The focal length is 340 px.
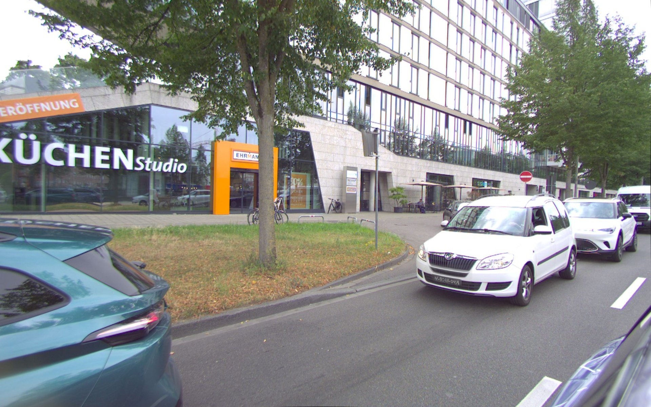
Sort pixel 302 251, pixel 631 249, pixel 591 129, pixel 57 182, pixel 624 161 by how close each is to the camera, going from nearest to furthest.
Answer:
pixel 302 251 → pixel 631 249 → pixel 57 182 → pixel 591 129 → pixel 624 161

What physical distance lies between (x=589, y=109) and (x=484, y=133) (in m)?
26.4

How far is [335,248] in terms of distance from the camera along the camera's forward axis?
27.8ft

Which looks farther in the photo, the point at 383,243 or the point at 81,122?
the point at 81,122

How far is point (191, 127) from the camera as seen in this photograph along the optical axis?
59.1ft

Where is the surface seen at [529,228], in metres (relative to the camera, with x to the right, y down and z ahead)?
(3.23, 0.43, 5.21)

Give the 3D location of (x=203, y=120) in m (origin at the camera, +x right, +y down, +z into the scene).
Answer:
(-3.47, -2.22, 9.89)

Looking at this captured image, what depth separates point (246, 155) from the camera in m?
19.7

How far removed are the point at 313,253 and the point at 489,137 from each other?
135 ft

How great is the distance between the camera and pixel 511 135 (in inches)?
800

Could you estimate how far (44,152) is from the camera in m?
14.3

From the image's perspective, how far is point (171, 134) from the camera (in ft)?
134

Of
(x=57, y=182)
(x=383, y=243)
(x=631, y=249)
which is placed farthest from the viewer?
(x=57, y=182)

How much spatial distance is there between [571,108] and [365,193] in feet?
52.1

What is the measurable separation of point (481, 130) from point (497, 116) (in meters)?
19.3

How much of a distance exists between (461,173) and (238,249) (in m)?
34.5

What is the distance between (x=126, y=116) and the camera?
23525 millimetres

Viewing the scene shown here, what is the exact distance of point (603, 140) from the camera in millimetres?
19346

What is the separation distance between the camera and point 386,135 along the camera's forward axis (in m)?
29.0

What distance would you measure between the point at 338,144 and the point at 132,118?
15.3 meters

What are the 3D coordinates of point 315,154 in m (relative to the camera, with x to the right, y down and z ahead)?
(-0.43, -3.04, 23.55)

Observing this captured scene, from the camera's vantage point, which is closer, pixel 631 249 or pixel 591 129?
pixel 631 249

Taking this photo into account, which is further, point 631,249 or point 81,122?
point 81,122
